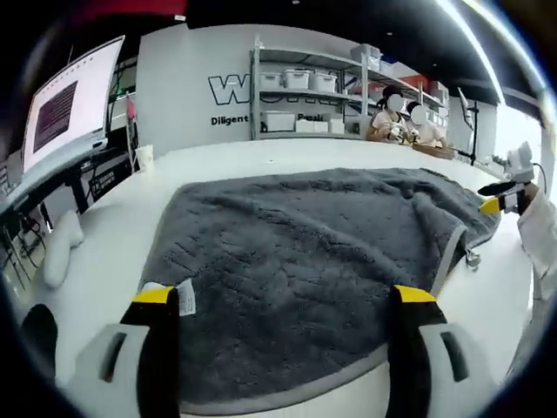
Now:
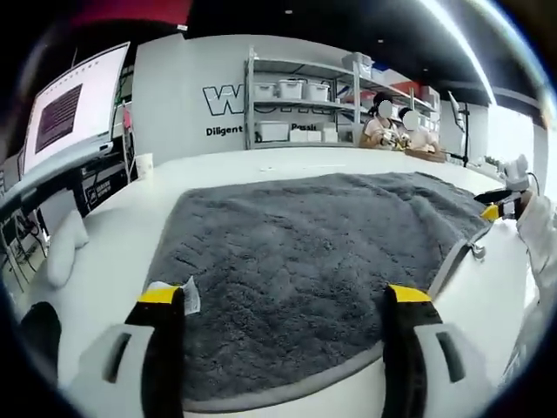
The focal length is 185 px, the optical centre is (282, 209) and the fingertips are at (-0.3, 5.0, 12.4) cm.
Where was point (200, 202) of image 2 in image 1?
[195, 198]
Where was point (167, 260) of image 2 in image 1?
[161, 261]
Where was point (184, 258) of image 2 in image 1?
[178, 259]
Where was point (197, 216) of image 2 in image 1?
[192, 213]
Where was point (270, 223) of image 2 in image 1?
[266, 221]
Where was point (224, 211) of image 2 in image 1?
[219, 208]
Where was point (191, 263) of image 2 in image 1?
[184, 265]
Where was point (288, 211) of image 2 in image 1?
[285, 208]
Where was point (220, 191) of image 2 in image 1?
[217, 185]
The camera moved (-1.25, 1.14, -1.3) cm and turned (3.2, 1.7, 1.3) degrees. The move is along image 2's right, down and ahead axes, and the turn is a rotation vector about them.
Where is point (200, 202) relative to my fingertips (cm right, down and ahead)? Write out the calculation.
Same point in image 1: (195, 198)
Lens distortion: too large to triangulate
Depth ~ 26.1 cm
Right of the camera ~ -12.3 cm
Down from the camera ~ -1.0 cm
Offset = (right, down, depth) - fingertips = (-12.3, -1.0, 26.1) - (-0.3, 5.0, 12.4) = (-12.0, -6.0, 13.7) cm
Between the fingers? no
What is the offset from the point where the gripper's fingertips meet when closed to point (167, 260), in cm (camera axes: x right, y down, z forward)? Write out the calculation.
Same point in image 1: (161, 261)
Lens distortion: too large to triangulate
Depth ~ 13.8 cm
Right of the camera ~ -10.3 cm
Down from the camera ~ 4.7 cm
Offset = (right, down, depth) - fingertips = (-10.3, 4.7, 13.8) - (-0.3, 5.0, 12.4) = (-10.0, -0.3, 1.4) cm
Between the fingers? no
